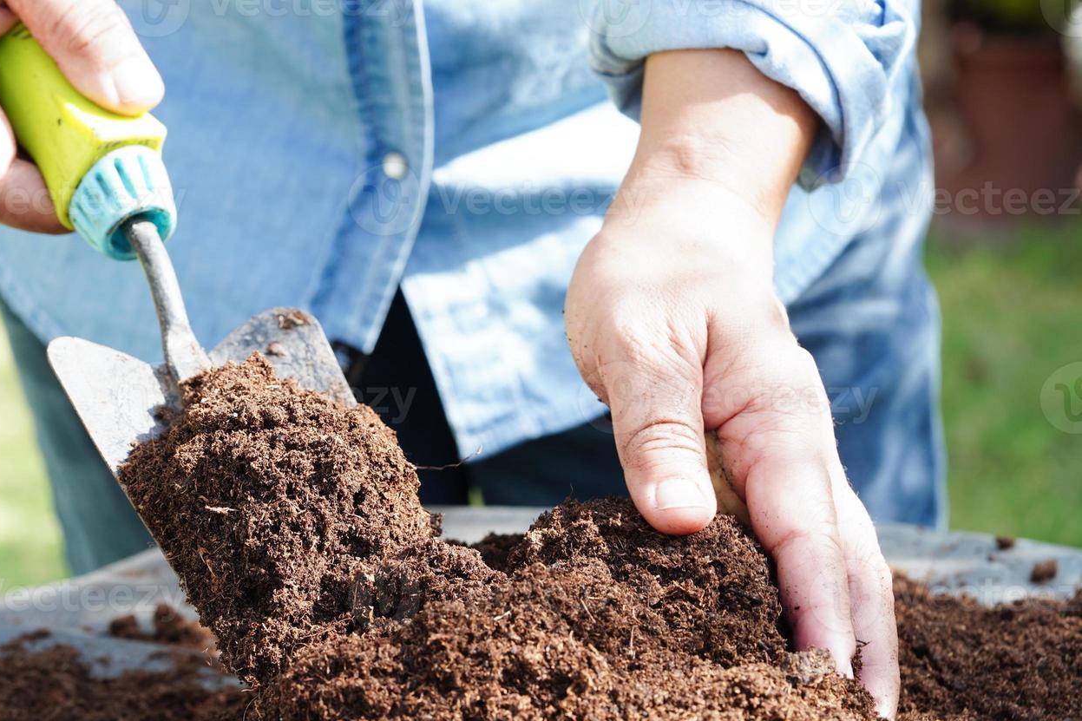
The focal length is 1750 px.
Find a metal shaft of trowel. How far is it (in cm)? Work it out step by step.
Location: (167, 301)
Edge pixels: (138, 218), (192, 375)
Span in the image = √((192 − 138)² + (375 − 218)²) = 166 px
Real span ≈ 5.0 cm
Depth = focal length × real span ÷ span in the image = 1750 × 5.0 ÷ 166 = 52.7 cm
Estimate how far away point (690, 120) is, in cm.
53.1
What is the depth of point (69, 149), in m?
0.523
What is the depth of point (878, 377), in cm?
66.8
